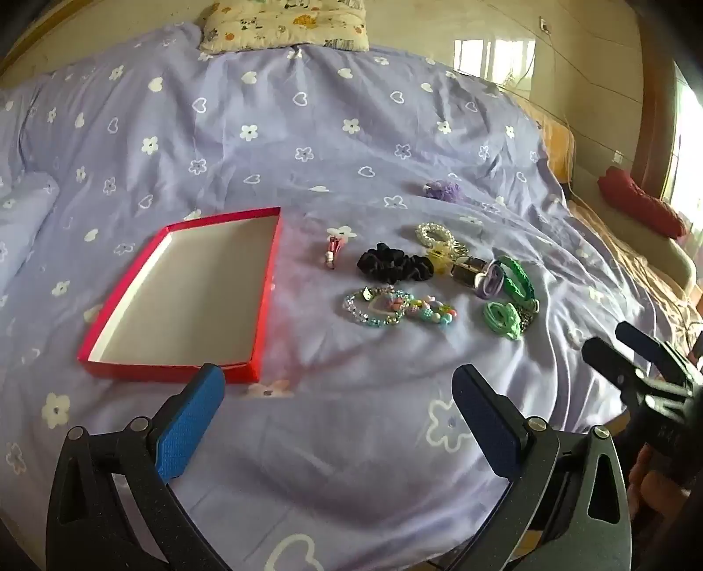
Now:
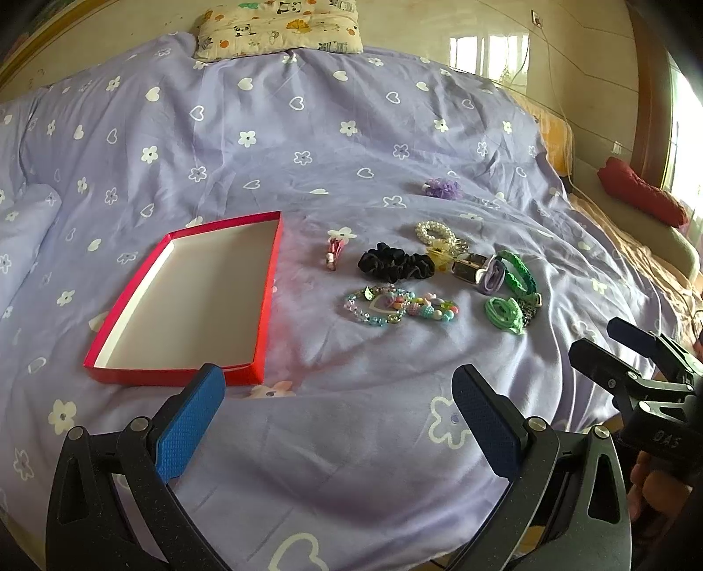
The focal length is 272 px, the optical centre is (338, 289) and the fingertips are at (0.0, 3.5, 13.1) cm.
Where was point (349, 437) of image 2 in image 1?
[348, 440]
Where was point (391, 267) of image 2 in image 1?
[390, 268]
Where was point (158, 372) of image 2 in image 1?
[154, 368]
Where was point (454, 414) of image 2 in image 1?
[451, 417]
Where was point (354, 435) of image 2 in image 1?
[353, 437]
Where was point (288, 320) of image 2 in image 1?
[286, 319]
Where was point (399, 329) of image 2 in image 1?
[398, 331]
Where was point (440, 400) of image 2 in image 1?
[438, 403]
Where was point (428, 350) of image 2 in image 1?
[426, 353]
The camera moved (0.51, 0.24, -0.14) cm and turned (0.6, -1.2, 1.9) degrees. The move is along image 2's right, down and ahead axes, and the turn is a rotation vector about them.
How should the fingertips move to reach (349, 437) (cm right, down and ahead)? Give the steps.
Same point in image 1: (348, 440)
Lens distortion: large, but it has little effect on this depth
Without the rotation = (348, 440) rotated by (-0.6, 1.2, -1.9) degrees = (359, 443)
Shift in x = 359 - 349 = 10 px
Pixels from centre = 359 - 338 = 21 px
Depth = (focal length * move right - pixels from centre * move ahead) / shift = (272 * 0.51 - 21 * (-0.14)) / 10 = (138.72 - (-2.94)) / 10 = 141.66 / 10 = 14.2 cm
Right of the camera ~ 0.6 cm
Down from the camera ~ 8.7 cm
Offset = (right, down, depth) - fingertips = (0.6, 8.7, 14.2) - (0.0, 3.5, 13.1) = (0.6, 5.2, 1.1) cm
Would closing now pinch that exact spot? no
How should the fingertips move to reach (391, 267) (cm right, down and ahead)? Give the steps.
Same point in image 1: (390, 268)
Lens distortion: small
Without the rotation = (390, 268) rotated by (-0.6, 1.2, -1.9) degrees = (395, 269)
Shift in x = 395 - 391 = 4 px, too small to triangulate
Estimated depth ~ 29.8 cm
Right of the camera = (x - centre x) * depth / focal length = (391 - 338) * 29.8 / 272 = 5.8 cm
Down from the camera = (y - centre y) * depth / focal length = (267 - 289) * 29.8 / 272 = -2.4 cm
Offset = (right, down, depth) - fingertips = (5.8, -2.4, 29.8) - (0.0, 3.5, 13.1) = (5.8, -5.9, 16.7) cm
Would closing now pinch that exact spot? no
